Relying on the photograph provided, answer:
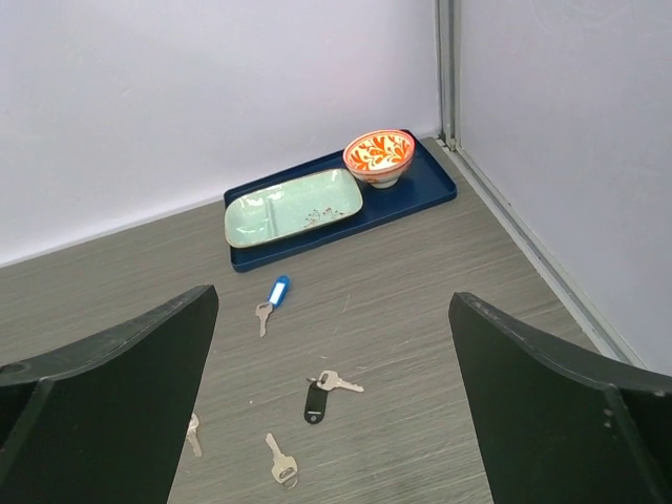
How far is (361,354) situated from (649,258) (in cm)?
29.6

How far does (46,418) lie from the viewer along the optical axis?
65 millimetres

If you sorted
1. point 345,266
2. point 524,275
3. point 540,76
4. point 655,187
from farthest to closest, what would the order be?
point 345,266 → point 524,275 → point 540,76 → point 655,187

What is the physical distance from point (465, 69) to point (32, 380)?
697 mm

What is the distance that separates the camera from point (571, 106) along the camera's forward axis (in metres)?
0.412

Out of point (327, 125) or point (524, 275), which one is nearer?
point (524, 275)

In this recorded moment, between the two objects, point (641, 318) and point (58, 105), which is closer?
point (641, 318)

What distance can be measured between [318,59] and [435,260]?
37.1 cm

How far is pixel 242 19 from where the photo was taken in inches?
23.23

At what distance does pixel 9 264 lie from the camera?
0.743 m

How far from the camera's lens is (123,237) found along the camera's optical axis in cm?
72.8

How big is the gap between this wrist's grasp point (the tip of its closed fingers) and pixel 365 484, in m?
0.305

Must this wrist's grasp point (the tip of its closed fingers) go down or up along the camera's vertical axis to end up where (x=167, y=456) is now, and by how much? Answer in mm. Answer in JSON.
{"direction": "down", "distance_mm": 37}

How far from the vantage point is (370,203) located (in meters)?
0.649

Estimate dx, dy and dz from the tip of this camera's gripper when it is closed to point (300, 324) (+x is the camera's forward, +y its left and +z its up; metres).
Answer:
(0.369, 0.044, -0.075)

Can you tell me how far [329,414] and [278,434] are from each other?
56 millimetres

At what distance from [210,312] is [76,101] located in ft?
2.092

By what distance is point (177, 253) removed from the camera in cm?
66.6

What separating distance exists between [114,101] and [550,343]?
710 mm

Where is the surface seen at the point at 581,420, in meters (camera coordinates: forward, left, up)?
(0.070, -0.042, -0.029)

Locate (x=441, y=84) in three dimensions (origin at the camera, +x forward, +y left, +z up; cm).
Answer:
(71.2, -18.1, 29.1)

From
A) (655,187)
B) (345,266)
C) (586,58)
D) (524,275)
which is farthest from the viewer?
(345,266)

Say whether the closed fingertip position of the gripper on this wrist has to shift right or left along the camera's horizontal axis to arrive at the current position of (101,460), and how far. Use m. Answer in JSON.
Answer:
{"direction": "left", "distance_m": 0.043}

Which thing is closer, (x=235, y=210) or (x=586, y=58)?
(x=586, y=58)

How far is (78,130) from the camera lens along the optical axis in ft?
2.117

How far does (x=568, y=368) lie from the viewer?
0.079m

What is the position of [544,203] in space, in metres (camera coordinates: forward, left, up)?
(0.515, -0.261, 0.061)
